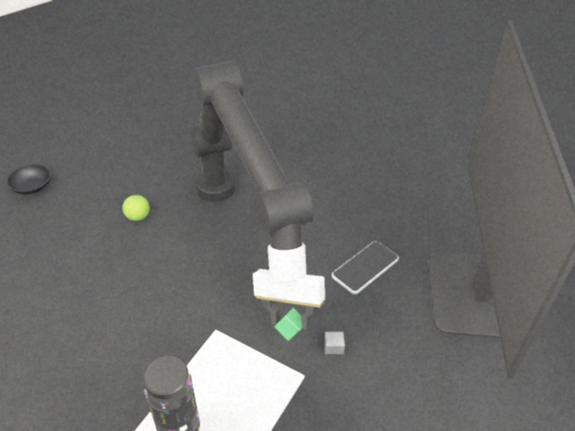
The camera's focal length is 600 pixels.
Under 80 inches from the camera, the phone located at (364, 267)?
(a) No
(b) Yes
(b) Yes
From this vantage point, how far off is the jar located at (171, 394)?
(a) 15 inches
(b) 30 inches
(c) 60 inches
(b) 30 inches
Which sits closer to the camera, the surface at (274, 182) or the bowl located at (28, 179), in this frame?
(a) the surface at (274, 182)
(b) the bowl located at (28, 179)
(a) the surface at (274, 182)
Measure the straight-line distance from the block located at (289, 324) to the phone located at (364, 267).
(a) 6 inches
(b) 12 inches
(b) 12 inches
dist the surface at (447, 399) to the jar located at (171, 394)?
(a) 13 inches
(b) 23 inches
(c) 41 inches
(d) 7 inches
(b) 23 inches
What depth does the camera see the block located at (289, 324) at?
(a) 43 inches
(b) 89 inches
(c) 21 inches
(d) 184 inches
(a) 43 inches
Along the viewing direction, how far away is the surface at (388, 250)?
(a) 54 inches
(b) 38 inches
(a) 54 inches
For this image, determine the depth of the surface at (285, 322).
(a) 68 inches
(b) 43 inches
(b) 43 inches
